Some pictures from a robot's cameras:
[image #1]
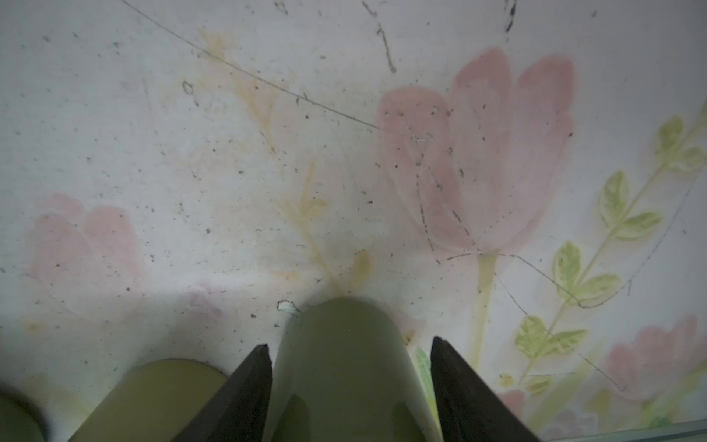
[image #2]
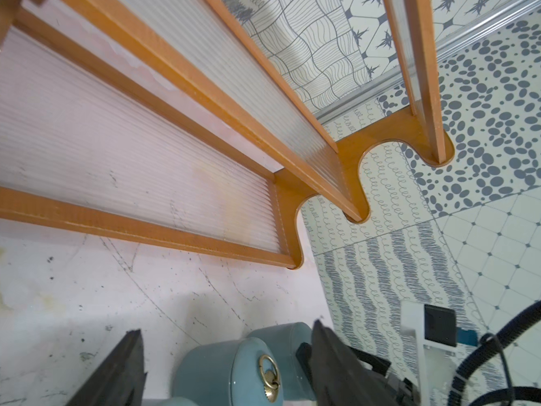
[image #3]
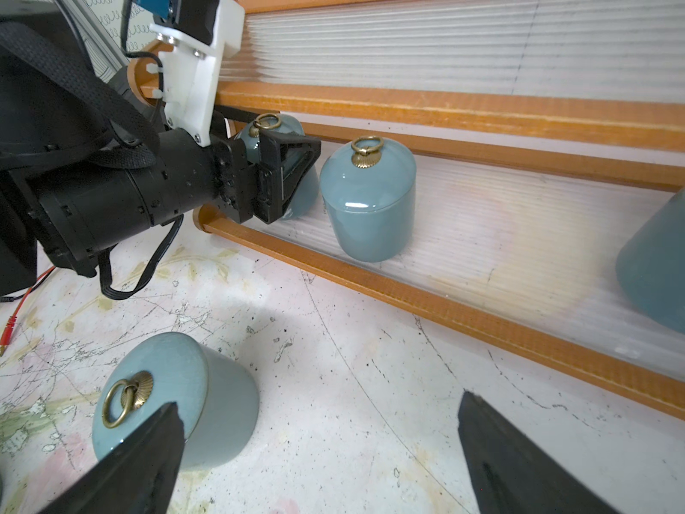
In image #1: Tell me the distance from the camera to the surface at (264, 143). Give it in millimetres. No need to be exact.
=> 117 millimeters
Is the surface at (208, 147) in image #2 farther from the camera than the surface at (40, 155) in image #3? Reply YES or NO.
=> YES
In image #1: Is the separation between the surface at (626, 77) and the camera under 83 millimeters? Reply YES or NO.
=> NO
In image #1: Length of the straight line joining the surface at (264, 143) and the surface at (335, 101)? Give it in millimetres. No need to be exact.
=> 38 millimeters
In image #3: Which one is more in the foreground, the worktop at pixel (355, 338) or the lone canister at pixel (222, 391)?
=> the lone canister
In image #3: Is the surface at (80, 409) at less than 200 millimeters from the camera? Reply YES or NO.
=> NO
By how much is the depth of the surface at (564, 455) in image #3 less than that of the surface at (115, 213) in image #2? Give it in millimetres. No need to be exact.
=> 54 millimeters
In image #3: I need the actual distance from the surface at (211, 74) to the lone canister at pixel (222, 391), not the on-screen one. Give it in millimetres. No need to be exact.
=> 202 millimeters
